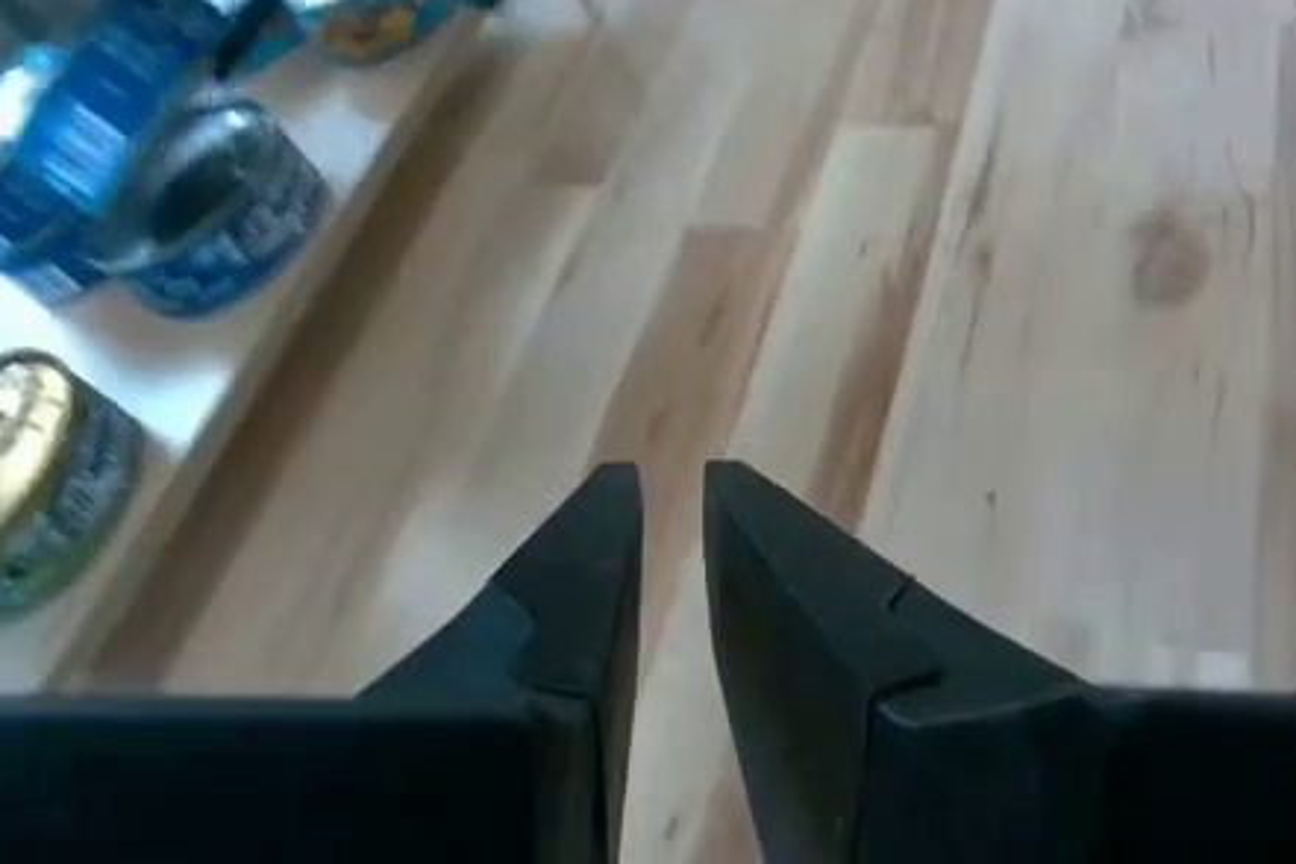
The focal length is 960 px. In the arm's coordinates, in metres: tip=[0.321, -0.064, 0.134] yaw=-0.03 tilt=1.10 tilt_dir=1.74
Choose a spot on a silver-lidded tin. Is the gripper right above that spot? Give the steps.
Silver-lidded tin: at (213, 230)
Where the gripper would land: (880, 822)
Error right in the picture ≈ -0.178 m
Error up in the picture ≈ 0.186 m
Picture right, in the arm's axes = (cos(yaw), sin(yaw)) = (cos(-0.03), sin(-0.03)) = (1.000, -0.030)
Picture up, in the arm's axes = (-sin(yaw), cos(yaw)) = (0.030, 1.000)
Move = error right × picture right + error up × picture up = -0.178 × (1.000, -0.030) + 0.186 × (0.030, 1.000) = (-0.172, 0.191) m
Target = tip + move = (0.321, -0.064) + (-0.172, 0.191) = (0.149, 0.127) m
Length of the move = √((-0.172)² + 0.191²) = 0.257 m
Lined up (within 0.02 m)? 0.257 ≥ 0.02, so no
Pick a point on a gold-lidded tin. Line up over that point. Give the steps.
Gold-lidded tin: at (4, 483)
Where the gripper would land: (880, 822)
Error right in the picture ≈ -0.228 m
Error up in the picture ≈ 0.096 m
Picture right, in the arm's axes = (cos(yaw), sin(yaw)) = (cos(-0.03), sin(-0.03)) = (1.000, -0.030)
Picture up, in the arm's axes = (-sin(yaw), cos(yaw)) = (0.030, 1.000)
Move = error right × picture right + error up × picture up = -0.228 × (1.000, -0.030) + 0.096 × (0.030, 1.000) = (-0.225, 0.103) m
Target = tip + move = (0.321, -0.064) + (-0.225, 0.103) = (0.096, 0.039) m
Length of the move = √((-0.225)² + 0.103²) = 0.247 m
Lined up to begin with (within 0.02 m)? 0.247 ≥ 0.02, so no
